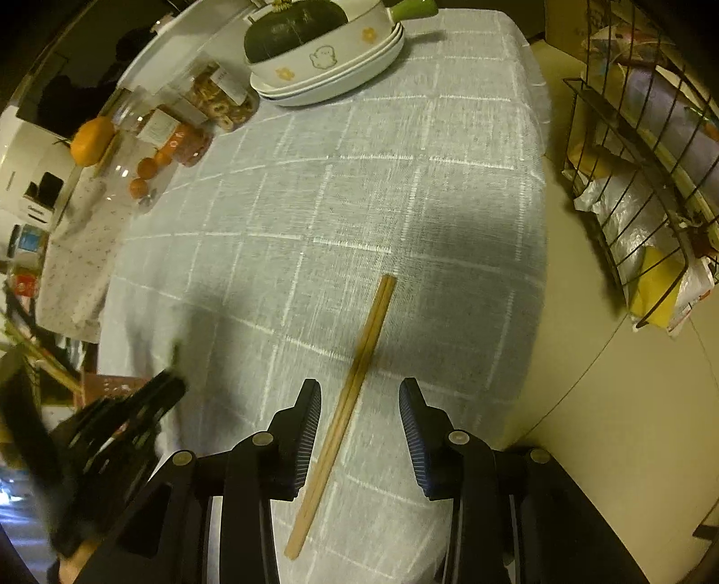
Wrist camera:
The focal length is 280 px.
measured depth of the surface at (x=123, y=315)	0.31 meters
greater camera distance (the surface at (x=131, y=321), the tablecloth at (x=315, y=202))	the surface at (x=131, y=321)
bare wooden chopsticks visible	yes
